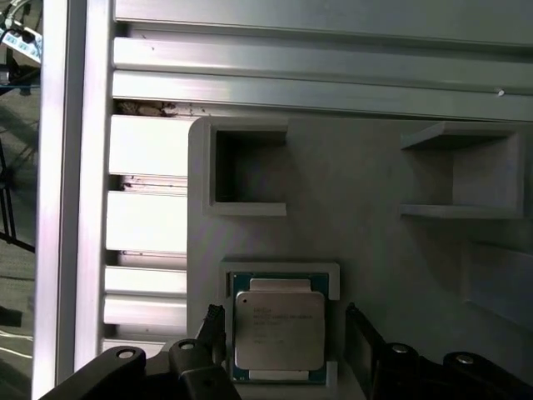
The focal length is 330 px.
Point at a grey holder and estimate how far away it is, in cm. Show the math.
Location: (484, 150)
Opposite edges: (464, 217), (466, 122)
Span in the image = sqrt((466 - 464)^2 + (217 - 122)^2) = 95 px
Real span ≈ 3.7 cm
Depth = focal length * real span / span in the image = 330 * 3.7 / 95 = 12.9 cm
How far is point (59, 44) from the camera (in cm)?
16.9
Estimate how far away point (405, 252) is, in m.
0.168
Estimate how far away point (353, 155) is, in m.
0.166
